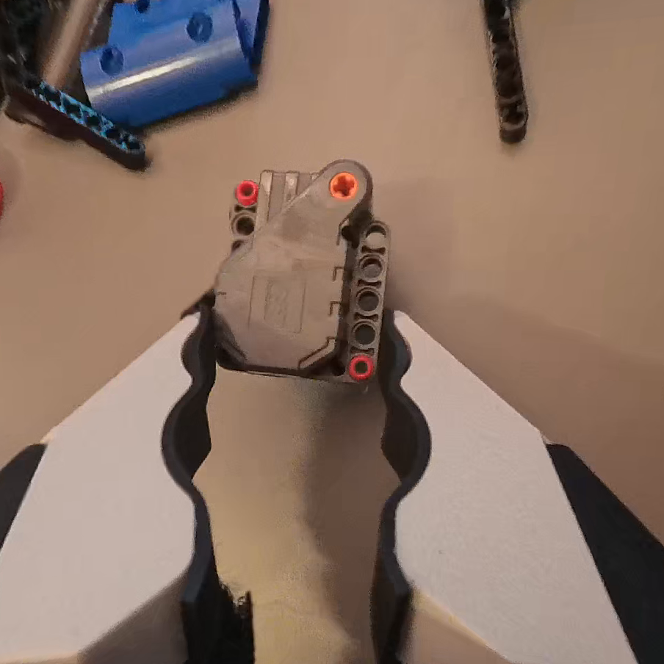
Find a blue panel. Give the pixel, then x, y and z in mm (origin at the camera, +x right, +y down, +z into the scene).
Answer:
(179, 58), at (-50, -85, 193)

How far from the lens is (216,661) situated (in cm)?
16.2

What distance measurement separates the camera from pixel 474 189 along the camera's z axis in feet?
0.582

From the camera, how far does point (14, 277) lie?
21.3 cm

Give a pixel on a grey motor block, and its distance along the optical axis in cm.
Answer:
(297,279), 13.5 cm

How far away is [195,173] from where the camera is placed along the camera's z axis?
0.202 m

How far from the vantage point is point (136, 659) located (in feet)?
0.206

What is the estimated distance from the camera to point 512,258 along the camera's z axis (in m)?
0.171
